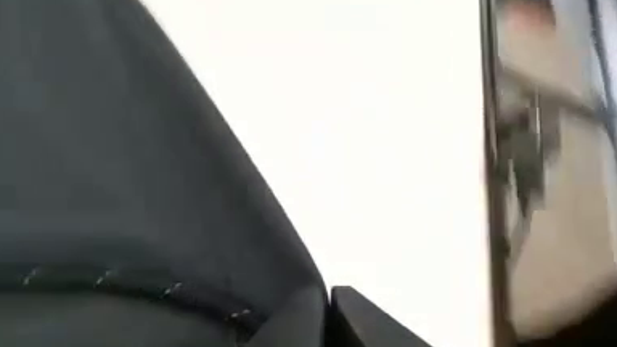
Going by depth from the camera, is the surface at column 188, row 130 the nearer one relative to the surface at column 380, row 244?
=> yes
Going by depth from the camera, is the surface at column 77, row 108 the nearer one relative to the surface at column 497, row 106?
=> yes
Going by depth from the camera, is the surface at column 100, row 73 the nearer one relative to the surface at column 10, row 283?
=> no
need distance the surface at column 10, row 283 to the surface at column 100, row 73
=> roughly 4.2 inches
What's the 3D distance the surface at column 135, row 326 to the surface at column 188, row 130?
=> roughly 3.7 inches
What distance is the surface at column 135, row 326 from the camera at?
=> roughly 8.8 inches
